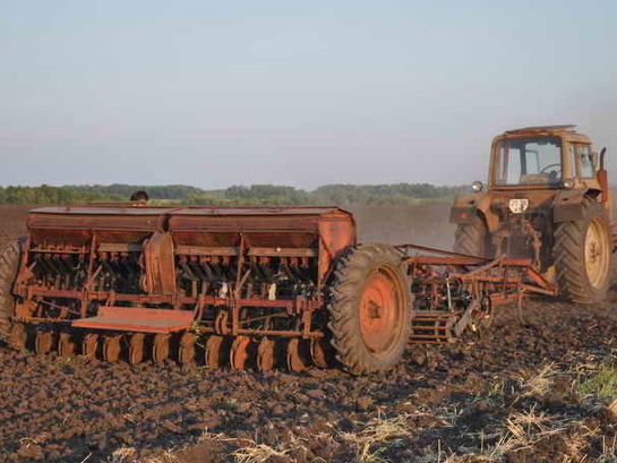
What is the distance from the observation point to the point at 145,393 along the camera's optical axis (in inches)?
252

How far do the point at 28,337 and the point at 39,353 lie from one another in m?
0.46

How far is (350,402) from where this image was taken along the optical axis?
5.94 m

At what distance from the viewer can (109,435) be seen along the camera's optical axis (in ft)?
16.9

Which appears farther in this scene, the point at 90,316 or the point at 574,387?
the point at 90,316

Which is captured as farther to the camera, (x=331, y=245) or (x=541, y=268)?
(x=541, y=268)

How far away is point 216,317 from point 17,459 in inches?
109

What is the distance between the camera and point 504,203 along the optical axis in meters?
11.1

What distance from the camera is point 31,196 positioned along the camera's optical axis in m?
38.1

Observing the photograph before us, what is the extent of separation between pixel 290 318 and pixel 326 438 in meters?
2.76

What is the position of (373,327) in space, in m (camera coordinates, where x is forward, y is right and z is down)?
(7.42, 0.58, 0.86)

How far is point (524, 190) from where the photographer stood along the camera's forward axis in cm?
1138

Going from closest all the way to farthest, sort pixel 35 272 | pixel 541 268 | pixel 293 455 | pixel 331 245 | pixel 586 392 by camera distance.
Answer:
1. pixel 293 455
2. pixel 586 392
3. pixel 331 245
4. pixel 35 272
5. pixel 541 268

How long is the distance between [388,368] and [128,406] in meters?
2.37

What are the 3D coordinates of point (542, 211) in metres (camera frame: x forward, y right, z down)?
(10.84, 3.06, -0.27)

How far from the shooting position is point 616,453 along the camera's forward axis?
4326 mm

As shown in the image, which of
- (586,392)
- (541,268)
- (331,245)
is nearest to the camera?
(586,392)

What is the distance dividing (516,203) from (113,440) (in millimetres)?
7302

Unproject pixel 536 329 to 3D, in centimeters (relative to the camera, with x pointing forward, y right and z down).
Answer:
(902, 248, 107)

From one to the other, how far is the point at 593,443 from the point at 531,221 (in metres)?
6.90

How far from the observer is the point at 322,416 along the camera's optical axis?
5531 mm

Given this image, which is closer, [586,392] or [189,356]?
[586,392]

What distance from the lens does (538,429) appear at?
4.79 metres
